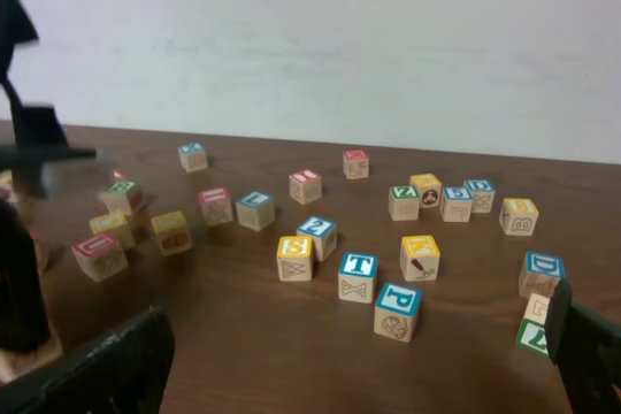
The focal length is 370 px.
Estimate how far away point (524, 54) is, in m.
0.51
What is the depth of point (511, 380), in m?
0.27
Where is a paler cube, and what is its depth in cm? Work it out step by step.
Position in the image: (254, 205)
Opposite edges: (255, 191), (255, 230)
Size in the image = 230 - 191 = 39 px
Actual size: about 4.3 cm
Distance from the camera = focal length * actual size / size in the image = 370 * 4.3 / 39 = 40.8 cm
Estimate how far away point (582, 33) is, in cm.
49.1
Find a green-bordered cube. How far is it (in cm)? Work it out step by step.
Position in the image: (403, 193)
Opposite edges: (404, 185), (404, 220)
Size in the image = 220 - 185 = 35 px
Actual size: about 4.0 cm
Distance from the camera = focal length * actual size / size in the image = 370 * 4.0 / 35 = 42.3 cm
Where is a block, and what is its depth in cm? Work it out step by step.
Position in the image: (398, 303)
Opposite edges: (390, 337), (402, 286)
Size in the image = sqrt((402 - 390)^2 + (337 - 286)^2) = 52 px
Actual size: about 4.1 cm
Distance from the camera = focal length * actual size / size in the image = 370 * 4.1 / 52 = 29.2 cm
